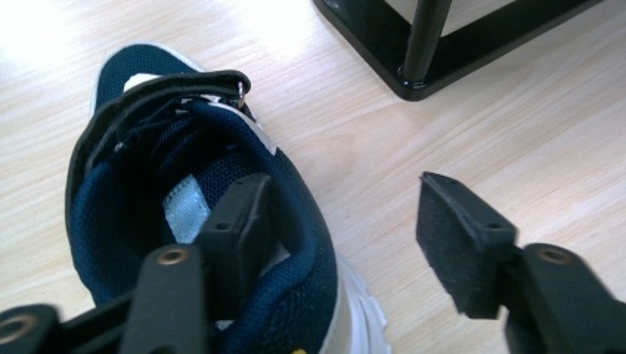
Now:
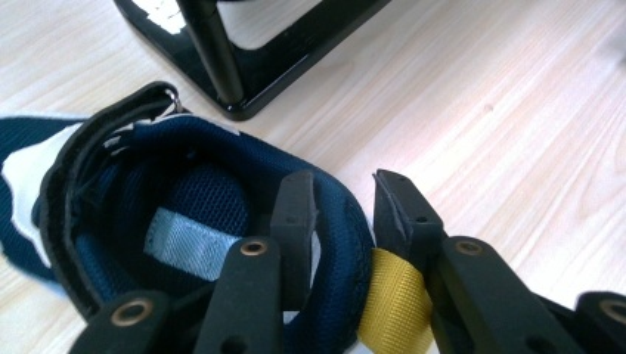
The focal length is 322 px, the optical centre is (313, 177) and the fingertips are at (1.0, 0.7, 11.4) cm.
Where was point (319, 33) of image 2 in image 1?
[504, 32]
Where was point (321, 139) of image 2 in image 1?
[492, 131]
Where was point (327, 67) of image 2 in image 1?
[503, 66]
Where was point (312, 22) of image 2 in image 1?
[500, 20]
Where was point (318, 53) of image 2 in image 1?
[497, 52]
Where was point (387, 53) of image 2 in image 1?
[570, 63]
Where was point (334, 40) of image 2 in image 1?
[517, 42]
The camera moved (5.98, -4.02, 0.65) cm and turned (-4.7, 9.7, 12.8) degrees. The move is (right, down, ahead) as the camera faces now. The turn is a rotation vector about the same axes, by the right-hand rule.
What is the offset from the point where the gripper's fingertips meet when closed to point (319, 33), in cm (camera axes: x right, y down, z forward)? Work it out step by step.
In image 1: (504, 32)
Lens distortion: small
With the camera's turn undone = (504, 32) rotated by (4.7, -9.7, -12.8) degrees = (406, -21)
Shift in x = 406 - 319 = 87 px
Pixels from centre = 406 - 313 = 93 px
Depth = (focal length × move right - pixels from centre × move ahead) / shift = (322 × 5.98 - 93 × 0.65) / 87 = (1925.56 - 60.45) / 87 = 1865.11 / 87 = 21.4 cm
Right of the camera = (x - centre x) × depth / focal length = (319 - 313) × 21.4 / 322 = 0.4 cm
Down from the camera = (y - centre y) × depth / focal length = (33 - 177) × 21.4 / 322 = -9.6 cm
From the fingertips = (right, down, depth) - fingertips = (0.4, -9.6, 21.4) - (1.0, 0.7, 11.4) = (-0.6, -10.3, 10.0) cm
Would the fingertips close on that exact spot? no
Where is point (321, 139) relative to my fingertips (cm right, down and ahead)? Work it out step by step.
In image 1: (492, 131)
Lens distortion: small
With the camera's turn undone = (492, 131) rotated by (4.7, -9.7, -12.8) degrees = (413, 77)
Shift in x = 413 - 321 = 92 px
Pixels from centre = 413 - 313 = 100 px
Depth = (focal length × move right - pixels from centre × move ahead) / shift = (322 × 5.98 - 100 × 0.65) / 92 = (1925.56 - 65) / 92 = 1860.56 / 92 = 20.2 cm
Right of the camera = (x - centre x) × depth / focal length = (321 - 313) × 20.2 / 322 = 0.5 cm
Down from the camera = (y - centre y) × depth / focal length = (139 - 177) × 20.2 / 322 = -2.4 cm
From the fingertips = (right, down, depth) - fingertips = (0.5, -2.4, 20.2) - (1.0, 0.7, 11.4) = (-0.5, -3.1, 8.8) cm
Would the fingertips close on that exact spot? no
